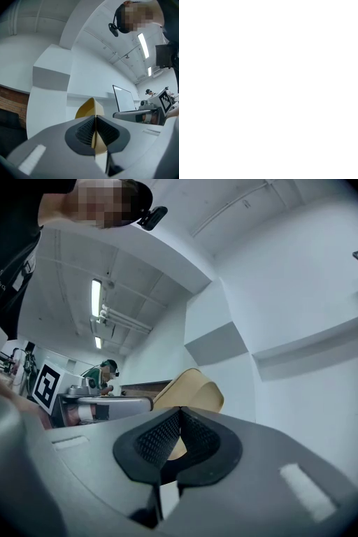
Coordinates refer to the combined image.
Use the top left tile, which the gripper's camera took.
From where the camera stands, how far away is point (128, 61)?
1949 millimetres

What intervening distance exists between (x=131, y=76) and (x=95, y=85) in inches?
132.50

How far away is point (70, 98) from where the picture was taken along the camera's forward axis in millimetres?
801

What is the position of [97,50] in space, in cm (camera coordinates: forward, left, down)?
(162.9, -25.4, -143.2)

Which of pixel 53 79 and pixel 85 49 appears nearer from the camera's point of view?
pixel 53 79

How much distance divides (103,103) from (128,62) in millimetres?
2394

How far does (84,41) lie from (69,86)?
1.635 meters

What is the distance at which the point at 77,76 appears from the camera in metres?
0.848

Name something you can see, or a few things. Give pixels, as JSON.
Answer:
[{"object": "container", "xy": [88, 108]}]

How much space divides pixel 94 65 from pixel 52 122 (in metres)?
1.349

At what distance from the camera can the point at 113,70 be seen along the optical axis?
191.6cm

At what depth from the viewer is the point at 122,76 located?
244.7 centimetres

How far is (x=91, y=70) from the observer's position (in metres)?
1.127

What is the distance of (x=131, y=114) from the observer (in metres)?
0.098

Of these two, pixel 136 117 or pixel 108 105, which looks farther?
pixel 108 105

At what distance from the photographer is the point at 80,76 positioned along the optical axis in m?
0.893

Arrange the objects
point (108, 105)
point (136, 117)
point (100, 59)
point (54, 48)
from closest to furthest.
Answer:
point (136, 117)
point (54, 48)
point (108, 105)
point (100, 59)

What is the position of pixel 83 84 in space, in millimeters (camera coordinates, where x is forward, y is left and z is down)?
(855, 106, -88)
